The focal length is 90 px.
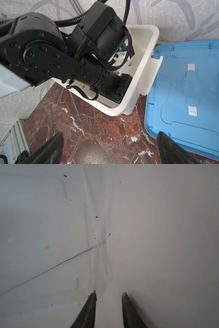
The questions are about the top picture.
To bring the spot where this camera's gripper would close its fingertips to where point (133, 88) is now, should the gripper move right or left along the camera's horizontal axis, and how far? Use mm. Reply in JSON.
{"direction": "right", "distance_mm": 49}

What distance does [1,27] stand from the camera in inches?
4.19

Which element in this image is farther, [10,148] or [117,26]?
[10,148]

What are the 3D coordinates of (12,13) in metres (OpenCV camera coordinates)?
(-0.432, -0.288, 0.412)

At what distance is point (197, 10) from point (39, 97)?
0.870 meters

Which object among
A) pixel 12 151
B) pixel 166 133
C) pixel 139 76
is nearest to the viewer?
pixel 139 76

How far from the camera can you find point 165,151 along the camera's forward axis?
78 millimetres

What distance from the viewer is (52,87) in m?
0.576

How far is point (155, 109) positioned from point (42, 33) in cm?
33.0

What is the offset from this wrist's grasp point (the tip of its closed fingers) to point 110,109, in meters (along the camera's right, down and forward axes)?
(0.004, 0.001, 0.091)

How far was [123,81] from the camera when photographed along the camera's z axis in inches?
8.45

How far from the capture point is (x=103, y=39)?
0.464 feet

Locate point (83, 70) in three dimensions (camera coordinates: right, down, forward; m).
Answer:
(-0.044, -0.018, 0.154)

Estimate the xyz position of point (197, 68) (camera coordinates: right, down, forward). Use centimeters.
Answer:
(29.1, -4.2, 30.7)

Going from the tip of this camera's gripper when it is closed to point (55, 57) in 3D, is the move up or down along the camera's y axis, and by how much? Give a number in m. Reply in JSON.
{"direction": "up", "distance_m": 0.079}

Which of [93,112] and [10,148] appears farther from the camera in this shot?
[10,148]

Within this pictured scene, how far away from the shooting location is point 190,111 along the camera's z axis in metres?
0.268

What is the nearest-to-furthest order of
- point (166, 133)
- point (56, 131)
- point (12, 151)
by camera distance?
point (166, 133)
point (56, 131)
point (12, 151)

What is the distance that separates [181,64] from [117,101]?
289 mm

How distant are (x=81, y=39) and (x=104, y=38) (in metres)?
0.033

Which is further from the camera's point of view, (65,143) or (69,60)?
(65,143)

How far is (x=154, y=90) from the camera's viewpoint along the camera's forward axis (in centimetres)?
32.9

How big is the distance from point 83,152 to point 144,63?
357 mm

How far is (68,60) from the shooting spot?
0.119 metres

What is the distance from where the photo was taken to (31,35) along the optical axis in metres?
0.091

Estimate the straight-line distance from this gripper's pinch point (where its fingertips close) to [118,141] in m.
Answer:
0.259

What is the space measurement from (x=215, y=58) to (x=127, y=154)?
400 mm
